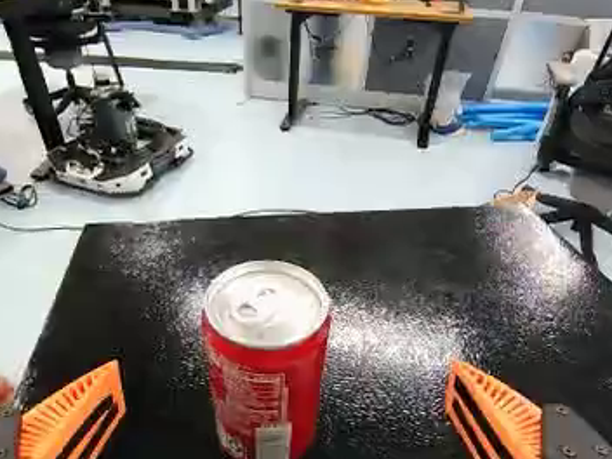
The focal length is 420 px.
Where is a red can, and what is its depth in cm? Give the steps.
Position in the image: (266, 308)
Edges: (209, 365), (322, 365)
Size in the image = 322 - 209 = 113 px
True size ~ 4.9 cm
Depth = focal length * true size / size in the image = 420 * 4.9 / 113 = 18.2 cm
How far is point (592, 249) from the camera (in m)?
1.646
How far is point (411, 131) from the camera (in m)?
2.747
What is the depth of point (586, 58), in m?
1.902
